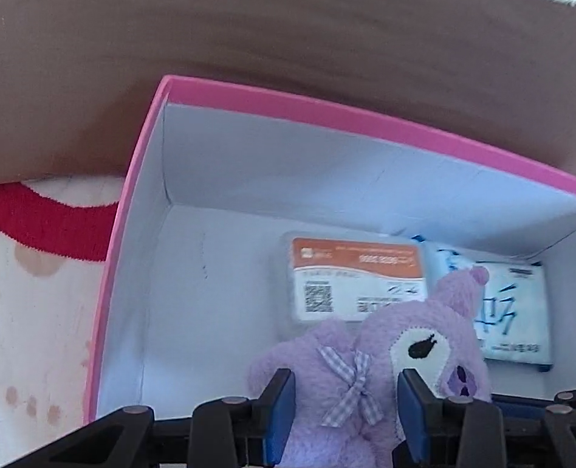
Q1. Can you tell how much farther the camera is from the spot at pixel (562, 310) than from the spot at pixel (404, 167)?
A: 1.8 inches
B: 3.5 inches
C: 0.5 inches
D: 0.9 inches
A1. A

Q2. Can you tell me which is farther away, the spot at pixel (479, 259) or the spot at pixel (448, 113)?
A: the spot at pixel (448, 113)
B: the spot at pixel (479, 259)
A2. B

Q3. Can you measure the spot at pixel (448, 113) to the spot at pixel (562, 310)?
A: 6.6 inches
B: 3.1 inches
A3. A

Q4. Check whether the distance from the camera to the spot at pixel (172, 173) exceeds 20 inches.
A: Yes
B: No
A4. B

Q5. How far off is the spot at pixel (163, 213) from whoever took this picture?
A: 10.6 inches
B: 21.4 inches
A5. A

Q6. Determine whether the spot at pixel (62, 294) is positioned at a distance of less than 20 inches from the camera.
A: No
B: Yes
A6. B

